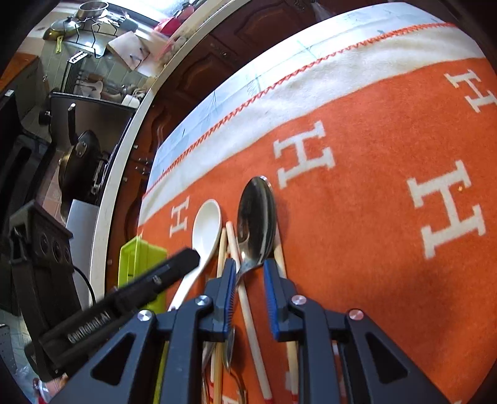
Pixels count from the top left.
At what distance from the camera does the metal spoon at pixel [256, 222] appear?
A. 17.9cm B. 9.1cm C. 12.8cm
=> C
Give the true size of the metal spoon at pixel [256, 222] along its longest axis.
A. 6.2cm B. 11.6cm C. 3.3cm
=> A
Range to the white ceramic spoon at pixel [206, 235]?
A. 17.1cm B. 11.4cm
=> A
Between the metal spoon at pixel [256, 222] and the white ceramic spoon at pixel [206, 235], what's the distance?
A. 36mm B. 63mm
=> B
